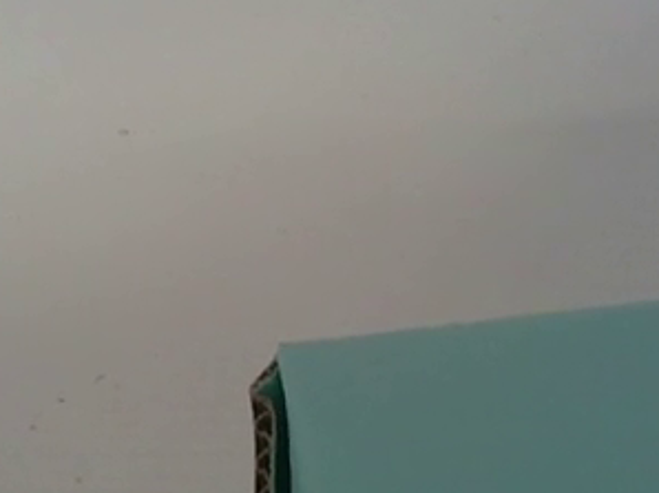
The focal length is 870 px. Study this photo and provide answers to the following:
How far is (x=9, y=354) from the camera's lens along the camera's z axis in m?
0.20

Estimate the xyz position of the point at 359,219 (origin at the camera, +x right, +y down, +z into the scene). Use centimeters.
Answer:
(0.7, -0.6, 20.2)

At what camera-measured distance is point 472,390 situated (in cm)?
7.9

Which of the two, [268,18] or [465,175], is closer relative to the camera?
[465,175]

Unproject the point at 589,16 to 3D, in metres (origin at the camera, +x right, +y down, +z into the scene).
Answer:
(0.061, -0.054, 0.215)

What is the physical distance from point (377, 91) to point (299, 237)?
0.139 ft

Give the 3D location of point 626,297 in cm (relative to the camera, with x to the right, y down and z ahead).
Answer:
(6.2, 1.1, 18.4)

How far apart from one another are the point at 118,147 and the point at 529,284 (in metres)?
0.11

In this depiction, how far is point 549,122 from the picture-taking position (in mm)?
205

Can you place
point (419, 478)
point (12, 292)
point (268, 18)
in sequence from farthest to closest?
point (268, 18) → point (12, 292) → point (419, 478)

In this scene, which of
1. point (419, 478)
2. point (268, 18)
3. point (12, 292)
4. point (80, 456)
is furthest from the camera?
point (268, 18)

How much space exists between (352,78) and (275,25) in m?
0.03

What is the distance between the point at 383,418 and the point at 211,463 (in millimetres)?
112

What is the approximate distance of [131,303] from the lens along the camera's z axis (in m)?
0.20

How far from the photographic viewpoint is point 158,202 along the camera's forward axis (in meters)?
0.21

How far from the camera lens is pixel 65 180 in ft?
0.72

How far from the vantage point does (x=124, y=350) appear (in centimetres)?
19.6

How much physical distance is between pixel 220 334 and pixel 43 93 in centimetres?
9.0

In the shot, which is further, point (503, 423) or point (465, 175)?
point (465, 175)

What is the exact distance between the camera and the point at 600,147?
0.20m

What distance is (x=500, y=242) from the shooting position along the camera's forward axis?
193mm

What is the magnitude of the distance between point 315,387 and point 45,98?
17.5 centimetres

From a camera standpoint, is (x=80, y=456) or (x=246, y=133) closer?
(x=80, y=456)
